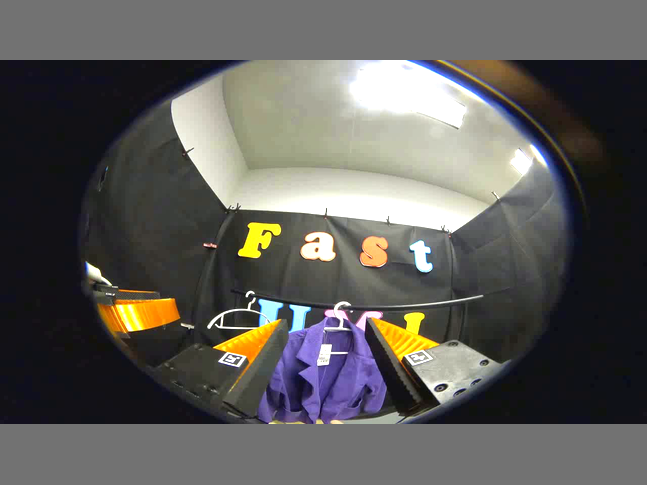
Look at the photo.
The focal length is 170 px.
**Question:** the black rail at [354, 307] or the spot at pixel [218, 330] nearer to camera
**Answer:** black rail at [354, 307]

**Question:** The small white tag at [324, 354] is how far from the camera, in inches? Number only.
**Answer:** 14.1

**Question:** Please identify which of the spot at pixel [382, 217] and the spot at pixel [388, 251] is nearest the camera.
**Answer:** spot at pixel [388, 251]

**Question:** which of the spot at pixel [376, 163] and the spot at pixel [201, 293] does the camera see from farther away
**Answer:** spot at pixel [376, 163]

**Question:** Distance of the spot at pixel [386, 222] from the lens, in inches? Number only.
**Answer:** 45.2

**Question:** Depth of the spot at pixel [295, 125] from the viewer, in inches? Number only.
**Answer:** 53.5

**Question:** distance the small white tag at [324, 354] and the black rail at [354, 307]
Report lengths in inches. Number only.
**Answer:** 7.2

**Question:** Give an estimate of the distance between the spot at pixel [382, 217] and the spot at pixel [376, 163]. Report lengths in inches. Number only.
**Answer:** 47.4

